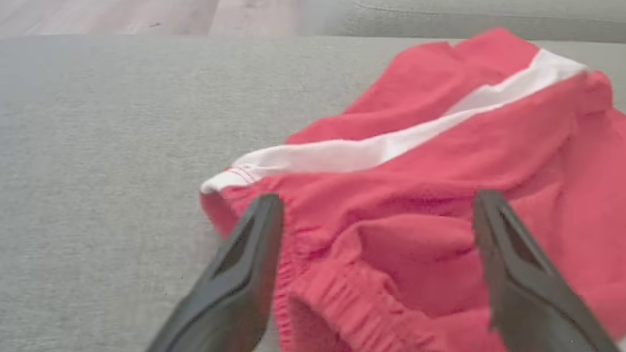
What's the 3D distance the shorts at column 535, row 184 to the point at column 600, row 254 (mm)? approx 46mm
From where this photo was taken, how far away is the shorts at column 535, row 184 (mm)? Somewhere near 243mm.
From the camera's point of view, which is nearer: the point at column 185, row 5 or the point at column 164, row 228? Closer: the point at column 164, row 228
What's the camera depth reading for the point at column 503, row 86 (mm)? Its depth is about 263mm.
